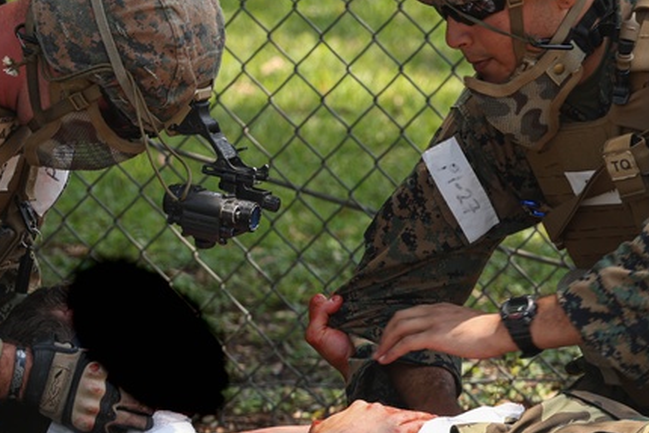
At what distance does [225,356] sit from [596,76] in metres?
1.88

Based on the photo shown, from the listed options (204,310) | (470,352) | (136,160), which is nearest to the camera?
(470,352)

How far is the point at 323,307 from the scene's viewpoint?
28.0 feet

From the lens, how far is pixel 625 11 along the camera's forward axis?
7.56m

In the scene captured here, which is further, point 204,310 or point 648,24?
point 204,310

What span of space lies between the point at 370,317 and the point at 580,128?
3.49 ft

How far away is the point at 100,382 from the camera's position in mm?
7526

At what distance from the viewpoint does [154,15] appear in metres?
7.05

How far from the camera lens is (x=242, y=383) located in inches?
400

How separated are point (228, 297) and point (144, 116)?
3247mm

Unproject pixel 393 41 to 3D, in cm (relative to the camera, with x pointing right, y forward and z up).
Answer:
(35, 1724, 90)

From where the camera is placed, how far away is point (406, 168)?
13700 millimetres

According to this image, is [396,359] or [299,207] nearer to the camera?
[396,359]

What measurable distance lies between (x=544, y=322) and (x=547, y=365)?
2919mm

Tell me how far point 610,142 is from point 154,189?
5840 mm

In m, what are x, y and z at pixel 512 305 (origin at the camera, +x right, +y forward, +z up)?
(0.41, 7.41, -0.20)

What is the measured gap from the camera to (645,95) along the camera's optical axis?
7.49 m

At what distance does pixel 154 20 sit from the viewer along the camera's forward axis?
706 cm

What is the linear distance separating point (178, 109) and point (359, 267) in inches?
56.4

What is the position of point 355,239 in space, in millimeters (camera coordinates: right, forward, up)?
(113, 12282, -83)

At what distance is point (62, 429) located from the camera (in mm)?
7669

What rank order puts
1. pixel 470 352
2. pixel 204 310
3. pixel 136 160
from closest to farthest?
pixel 470 352 < pixel 204 310 < pixel 136 160

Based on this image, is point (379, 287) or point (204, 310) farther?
point (204, 310)
